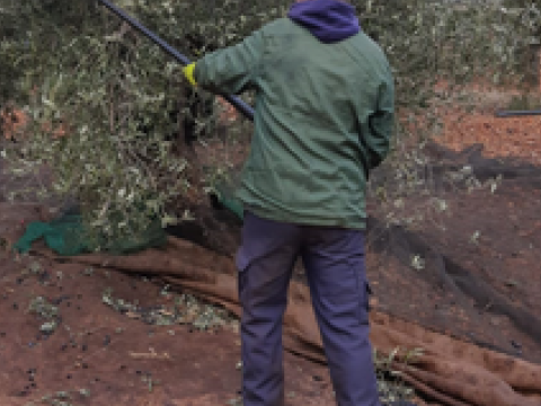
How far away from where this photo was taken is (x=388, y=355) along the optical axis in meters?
5.48

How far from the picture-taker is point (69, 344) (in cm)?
537

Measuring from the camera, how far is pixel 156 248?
6555mm

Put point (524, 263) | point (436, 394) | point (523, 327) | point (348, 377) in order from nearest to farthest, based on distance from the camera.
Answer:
point (348, 377) → point (436, 394) → point (523, 327) → point (524, 263)

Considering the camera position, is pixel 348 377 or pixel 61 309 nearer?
pixel 348 377

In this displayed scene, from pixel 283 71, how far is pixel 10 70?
125 inches

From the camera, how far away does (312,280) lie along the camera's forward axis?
13.5 ft

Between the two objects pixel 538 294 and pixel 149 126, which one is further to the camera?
pixel 538 294

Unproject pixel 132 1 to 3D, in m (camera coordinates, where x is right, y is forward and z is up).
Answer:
(-0.82, 4.82, 1.19)

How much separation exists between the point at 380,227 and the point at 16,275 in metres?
3.15

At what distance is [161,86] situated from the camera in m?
5.24

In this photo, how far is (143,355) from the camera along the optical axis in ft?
17.3

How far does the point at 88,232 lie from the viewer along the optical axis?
598 centimetres

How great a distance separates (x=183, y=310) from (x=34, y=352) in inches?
47.9

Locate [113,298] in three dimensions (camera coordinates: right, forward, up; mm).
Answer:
(-1176, 6078, -714)

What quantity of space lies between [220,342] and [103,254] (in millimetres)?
1514

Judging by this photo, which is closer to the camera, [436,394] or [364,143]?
[364,143]

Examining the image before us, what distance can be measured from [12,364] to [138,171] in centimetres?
146

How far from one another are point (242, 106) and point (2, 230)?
3.62 m

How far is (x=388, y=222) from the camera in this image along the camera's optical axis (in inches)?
250

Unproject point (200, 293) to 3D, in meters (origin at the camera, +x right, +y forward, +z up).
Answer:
(-0.53, 6.20, -0.69)

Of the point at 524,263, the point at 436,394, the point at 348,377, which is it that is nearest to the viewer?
the point at 348,377

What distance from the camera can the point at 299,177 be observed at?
391 cm
